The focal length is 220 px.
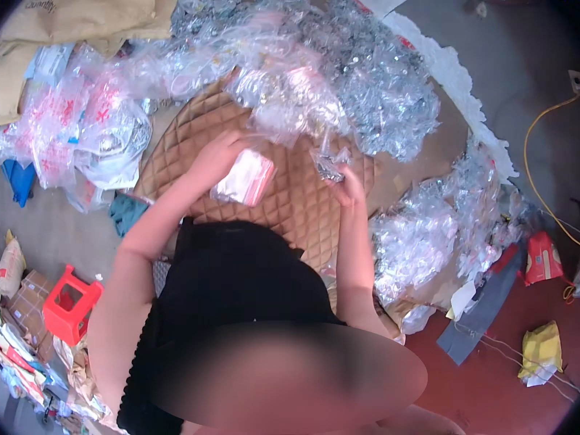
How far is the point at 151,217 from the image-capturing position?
31.6cm

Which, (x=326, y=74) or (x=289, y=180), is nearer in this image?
(x=326, y=74)

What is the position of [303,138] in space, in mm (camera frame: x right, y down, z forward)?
(38, -214, 581)

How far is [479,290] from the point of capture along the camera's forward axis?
1078 millimetres

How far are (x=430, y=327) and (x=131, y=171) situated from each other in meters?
1.927

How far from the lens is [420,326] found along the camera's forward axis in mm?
1321

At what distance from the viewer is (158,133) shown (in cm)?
50.2

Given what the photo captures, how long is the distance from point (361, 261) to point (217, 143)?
1.240 feet

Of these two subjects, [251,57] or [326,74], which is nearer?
[251,57]

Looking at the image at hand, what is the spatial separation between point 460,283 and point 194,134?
63.07 inches

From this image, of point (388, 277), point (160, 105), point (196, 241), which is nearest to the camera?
point (196, 241)

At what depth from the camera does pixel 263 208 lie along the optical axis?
61.6 cm

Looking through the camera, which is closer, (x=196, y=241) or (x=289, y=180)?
(x=196, y=241)

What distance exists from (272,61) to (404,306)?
150.6 centimetres

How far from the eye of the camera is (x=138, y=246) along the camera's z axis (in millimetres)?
300

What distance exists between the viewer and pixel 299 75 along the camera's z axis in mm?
483

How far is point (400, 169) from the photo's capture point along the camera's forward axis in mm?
718

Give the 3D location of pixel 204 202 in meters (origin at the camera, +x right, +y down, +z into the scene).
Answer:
(-0.226, -0.040, 0.563)

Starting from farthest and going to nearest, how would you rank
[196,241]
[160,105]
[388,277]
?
1. [388,277]
2. [160,105]
3. [196,241]

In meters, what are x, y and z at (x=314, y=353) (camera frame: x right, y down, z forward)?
(0.038, 0.201, 0.287)

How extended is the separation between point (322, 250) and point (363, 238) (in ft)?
0.859

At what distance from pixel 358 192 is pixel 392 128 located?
1.008 feet

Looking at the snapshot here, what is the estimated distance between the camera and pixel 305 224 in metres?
0.683
